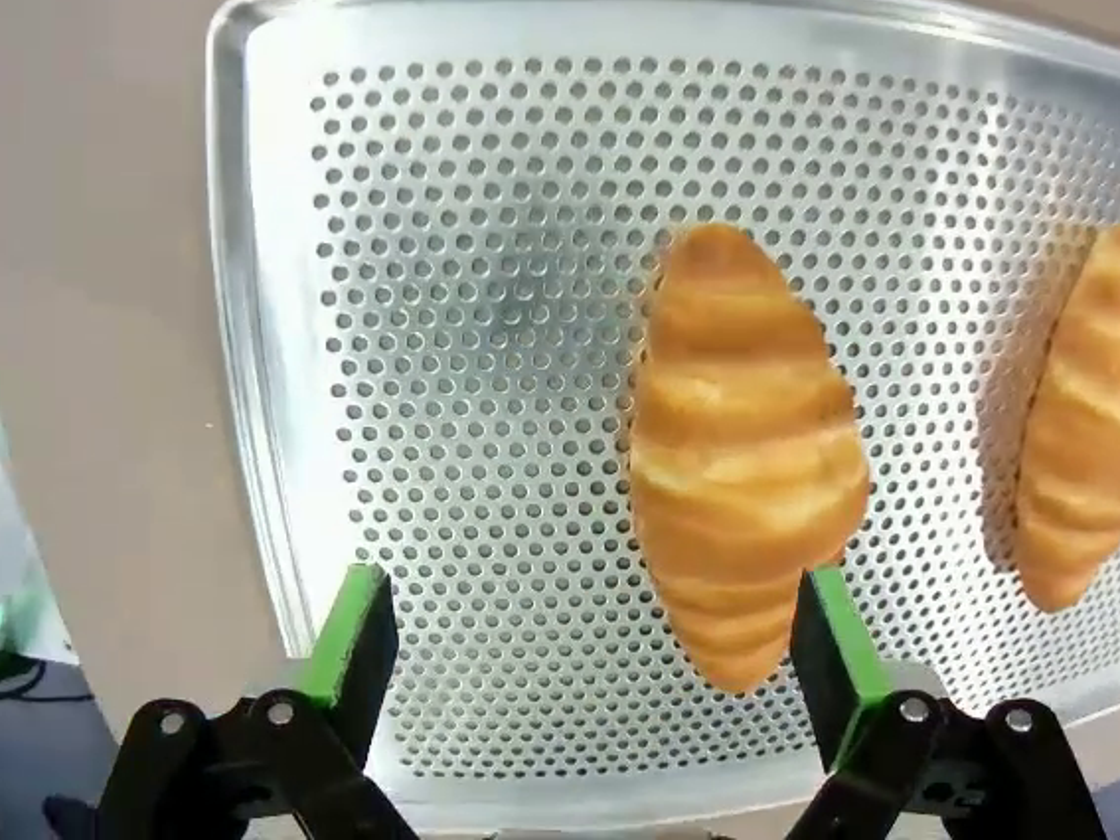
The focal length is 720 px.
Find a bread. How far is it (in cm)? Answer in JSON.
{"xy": [747, 463], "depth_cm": 17.5}
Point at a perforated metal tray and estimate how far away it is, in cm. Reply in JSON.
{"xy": [463, 157], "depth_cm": 18.9}
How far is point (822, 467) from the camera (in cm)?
17.7
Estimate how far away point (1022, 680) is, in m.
0.269
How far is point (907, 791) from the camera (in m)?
0.075
